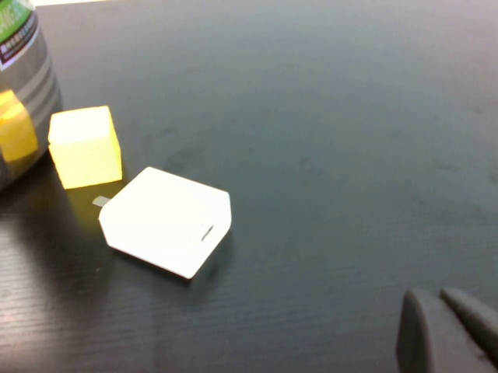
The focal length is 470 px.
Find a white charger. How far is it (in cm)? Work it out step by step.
Location: (167, 221)
Edge pixels: (118, 193), (218, 246)
Size in the image = sqrt((218 - 118)^2 + (246 - 193)^2) = 113 px
Actual size ≈ 5.6 cm
Distance = focal length * actual size / size in the image = 470 * 5.6 / 113 = 23.3 cm
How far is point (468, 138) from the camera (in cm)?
30.9
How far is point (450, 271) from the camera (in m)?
0.23
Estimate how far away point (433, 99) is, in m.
0.34
